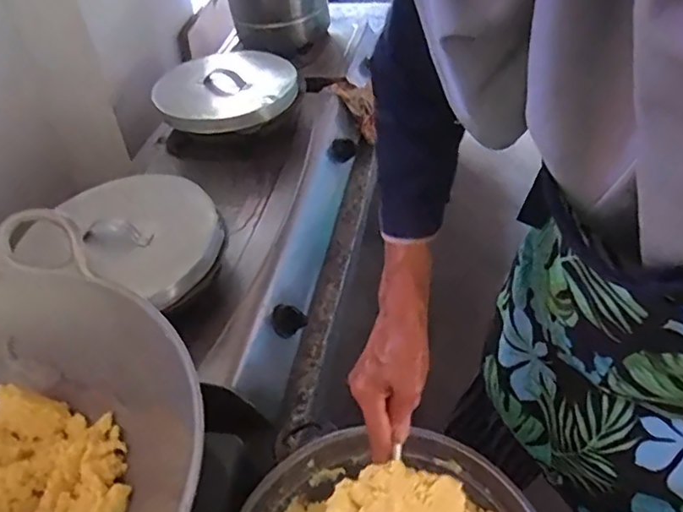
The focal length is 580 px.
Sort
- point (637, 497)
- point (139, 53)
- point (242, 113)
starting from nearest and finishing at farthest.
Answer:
point (637, 497)
point (242, 113)
point (139, 53)

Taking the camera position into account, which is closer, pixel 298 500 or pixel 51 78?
pixel 298 500

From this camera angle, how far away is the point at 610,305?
1.466 feet

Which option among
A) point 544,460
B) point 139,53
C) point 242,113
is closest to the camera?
point 544,460

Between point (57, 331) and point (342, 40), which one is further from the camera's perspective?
point (342, 40)

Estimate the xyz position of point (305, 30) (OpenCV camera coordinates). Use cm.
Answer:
(-7.6, -47.9, 122.7)

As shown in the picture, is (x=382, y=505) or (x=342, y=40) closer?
(x=382, y=505)

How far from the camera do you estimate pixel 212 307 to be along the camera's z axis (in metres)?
0.763

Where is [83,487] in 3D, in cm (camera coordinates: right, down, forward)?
(-24.4, 22.0, 55.2)

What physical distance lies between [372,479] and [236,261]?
0.433 m

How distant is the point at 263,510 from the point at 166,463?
0.115 m

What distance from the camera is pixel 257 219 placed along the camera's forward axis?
88.8 centimetres

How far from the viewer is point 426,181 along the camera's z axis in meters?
0.467

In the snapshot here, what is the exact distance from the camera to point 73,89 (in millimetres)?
1038

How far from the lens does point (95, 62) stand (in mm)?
1072

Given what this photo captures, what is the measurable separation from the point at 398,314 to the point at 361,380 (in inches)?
2.61

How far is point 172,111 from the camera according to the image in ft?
3.143

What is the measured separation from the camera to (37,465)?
0.557 m

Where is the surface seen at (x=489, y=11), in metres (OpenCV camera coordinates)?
(0.063, -0.105, 0.245)

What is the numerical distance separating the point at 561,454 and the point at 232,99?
0.758 meters

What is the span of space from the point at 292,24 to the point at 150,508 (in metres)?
0.972

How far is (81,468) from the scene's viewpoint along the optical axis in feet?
1.792

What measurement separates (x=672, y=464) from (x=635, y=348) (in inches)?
6.65
